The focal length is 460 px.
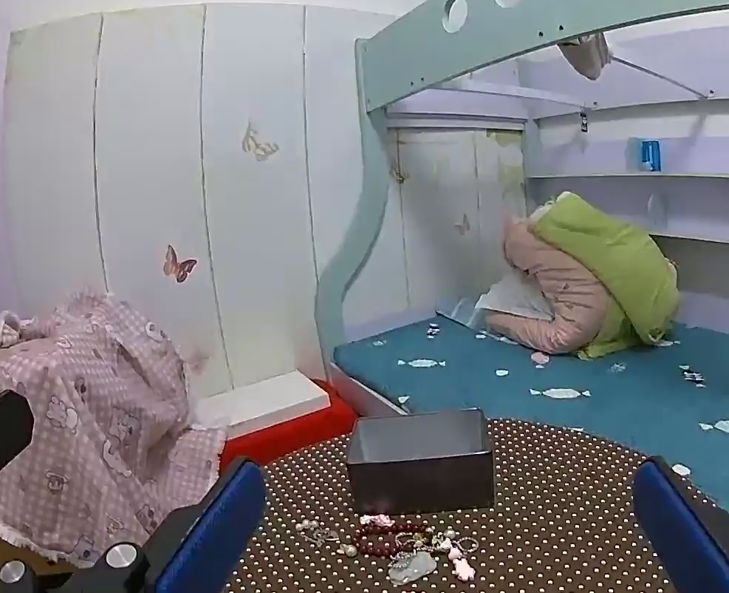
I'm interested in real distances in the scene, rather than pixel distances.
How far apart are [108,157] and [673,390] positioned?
192.8 centimetres

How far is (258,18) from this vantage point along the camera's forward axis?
1.481m

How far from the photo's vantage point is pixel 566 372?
1304mm

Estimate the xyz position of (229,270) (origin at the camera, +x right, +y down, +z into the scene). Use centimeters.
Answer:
(-49.1, -9.8, 160.1)

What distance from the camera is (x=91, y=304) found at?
124.6 centimetres

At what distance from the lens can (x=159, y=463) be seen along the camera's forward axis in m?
1.179

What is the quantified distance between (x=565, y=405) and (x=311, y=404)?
2.623 ft

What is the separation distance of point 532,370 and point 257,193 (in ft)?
3.718

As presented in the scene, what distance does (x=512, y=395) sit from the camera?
4.031 feet

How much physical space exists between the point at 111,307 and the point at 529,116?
198.5 centimetres

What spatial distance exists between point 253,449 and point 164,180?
37.10 inches

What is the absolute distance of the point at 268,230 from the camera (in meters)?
1.644

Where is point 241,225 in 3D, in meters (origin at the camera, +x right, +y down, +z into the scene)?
(-0.450, -0.255, 1.600)

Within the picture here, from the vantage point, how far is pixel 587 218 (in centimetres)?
146.3

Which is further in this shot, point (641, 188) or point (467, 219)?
point (467, 219)

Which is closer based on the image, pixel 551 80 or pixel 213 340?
pixel 213 340

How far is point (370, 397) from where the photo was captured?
1474mm

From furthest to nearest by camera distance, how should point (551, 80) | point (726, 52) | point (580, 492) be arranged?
point (551, 80), point (726, 52), point (580, 492)

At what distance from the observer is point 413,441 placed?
0.439 m

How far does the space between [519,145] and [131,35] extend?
1817 mm

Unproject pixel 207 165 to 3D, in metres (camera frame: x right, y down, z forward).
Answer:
(-0.566, -0.460, 1.511)

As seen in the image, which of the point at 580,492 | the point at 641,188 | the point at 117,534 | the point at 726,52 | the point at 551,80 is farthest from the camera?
the point at 551,80

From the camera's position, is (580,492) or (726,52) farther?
(726,52)
